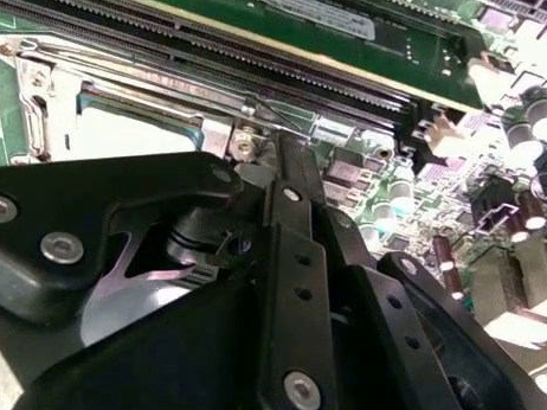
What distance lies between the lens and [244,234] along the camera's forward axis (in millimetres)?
114

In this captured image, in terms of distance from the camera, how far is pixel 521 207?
0.524 feet

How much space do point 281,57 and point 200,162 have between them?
41mm

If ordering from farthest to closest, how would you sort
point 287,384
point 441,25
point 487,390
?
point 441,25 → point 487,390 → point 287,384

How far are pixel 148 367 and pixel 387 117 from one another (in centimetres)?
10.5

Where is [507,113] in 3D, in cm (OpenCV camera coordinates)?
(7.0, -2.7, 14.2)

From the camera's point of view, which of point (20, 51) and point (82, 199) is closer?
point (82, 199)

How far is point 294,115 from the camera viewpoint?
0.149 metres

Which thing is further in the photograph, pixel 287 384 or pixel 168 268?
pixel 168 268

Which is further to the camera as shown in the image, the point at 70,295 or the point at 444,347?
the point at 444,347

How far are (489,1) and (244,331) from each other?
0.099 m

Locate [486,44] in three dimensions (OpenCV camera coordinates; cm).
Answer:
(5.6, -4.3, 12.5)

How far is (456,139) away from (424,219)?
0.192 feet

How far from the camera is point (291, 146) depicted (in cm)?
14.5

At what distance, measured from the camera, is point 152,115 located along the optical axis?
0.505 feet

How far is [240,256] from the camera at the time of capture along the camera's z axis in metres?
0.109

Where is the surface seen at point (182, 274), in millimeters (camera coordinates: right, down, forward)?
(-22, 16, 111)

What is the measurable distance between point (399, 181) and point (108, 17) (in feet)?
0.358

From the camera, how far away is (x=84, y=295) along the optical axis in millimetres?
71

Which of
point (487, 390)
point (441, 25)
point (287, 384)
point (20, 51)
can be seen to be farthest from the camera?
point (20, 51)

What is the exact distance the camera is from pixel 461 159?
0.155 metres

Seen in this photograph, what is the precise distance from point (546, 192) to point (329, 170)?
2.60 inches

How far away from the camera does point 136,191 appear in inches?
3.61
